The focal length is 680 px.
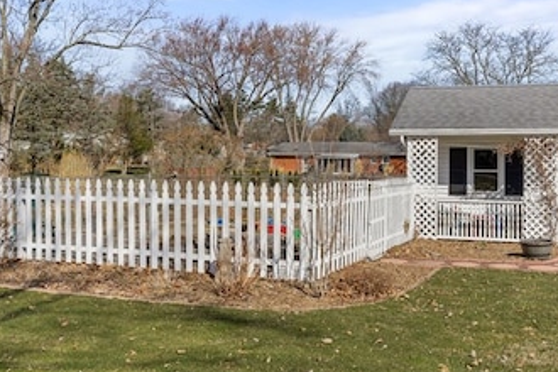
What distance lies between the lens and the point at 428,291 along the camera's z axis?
8.52 m

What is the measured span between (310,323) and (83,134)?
112 ft

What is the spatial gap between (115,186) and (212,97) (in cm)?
3704

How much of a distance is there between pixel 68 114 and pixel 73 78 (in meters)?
1.96

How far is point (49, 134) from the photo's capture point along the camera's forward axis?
37.5m

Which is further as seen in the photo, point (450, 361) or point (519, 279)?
point (519, 279)

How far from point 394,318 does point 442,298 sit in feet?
4.54

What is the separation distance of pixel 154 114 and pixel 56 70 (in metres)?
18.5

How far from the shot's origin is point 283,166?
2156 inches

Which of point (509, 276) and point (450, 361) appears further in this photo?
point (509, 276)

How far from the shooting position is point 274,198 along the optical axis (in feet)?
27.7

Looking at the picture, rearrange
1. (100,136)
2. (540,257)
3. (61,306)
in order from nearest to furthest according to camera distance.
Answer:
(61,306), (540,257), (100,136)

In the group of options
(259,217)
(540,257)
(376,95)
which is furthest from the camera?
(376,95)

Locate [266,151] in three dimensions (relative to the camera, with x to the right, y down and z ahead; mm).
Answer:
(-983, -2698, 52325)

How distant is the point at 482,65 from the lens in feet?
167

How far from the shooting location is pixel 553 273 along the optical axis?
408 inches

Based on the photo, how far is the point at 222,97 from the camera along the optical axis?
151ft

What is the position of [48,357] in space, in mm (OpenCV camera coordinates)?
(-1799, 1334, 5358)

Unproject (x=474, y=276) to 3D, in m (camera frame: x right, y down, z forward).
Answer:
(2.84, 1.31, 9.88)

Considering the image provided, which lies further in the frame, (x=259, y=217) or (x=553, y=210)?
(x=553, y=210)

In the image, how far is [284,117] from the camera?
177 ft

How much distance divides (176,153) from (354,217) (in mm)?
21172

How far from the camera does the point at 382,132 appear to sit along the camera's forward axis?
65.8 meters
